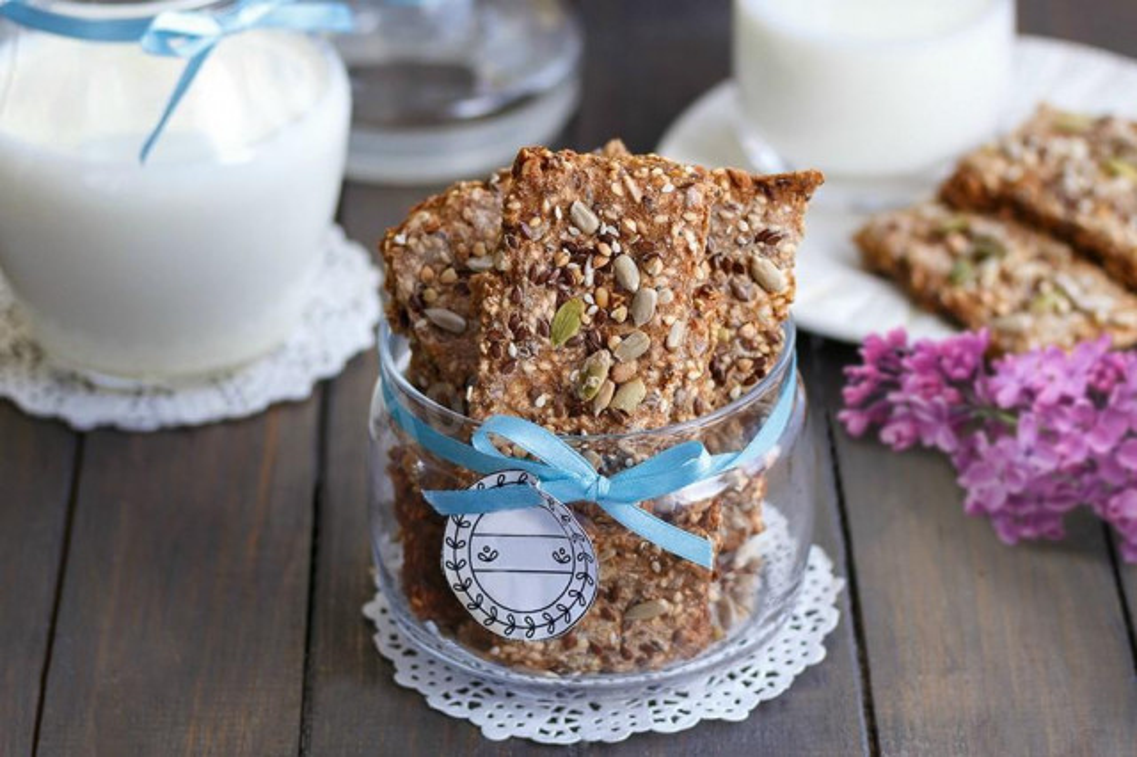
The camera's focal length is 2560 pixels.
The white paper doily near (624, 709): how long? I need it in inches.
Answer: 4.2 in
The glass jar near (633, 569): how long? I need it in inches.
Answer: 4.2 in
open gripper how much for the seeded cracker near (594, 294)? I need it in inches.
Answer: 2.1 in
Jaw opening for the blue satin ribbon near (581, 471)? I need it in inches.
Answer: 0.3 in
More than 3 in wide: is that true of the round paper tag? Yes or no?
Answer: no
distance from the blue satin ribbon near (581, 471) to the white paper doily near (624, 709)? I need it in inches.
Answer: 3.2 in
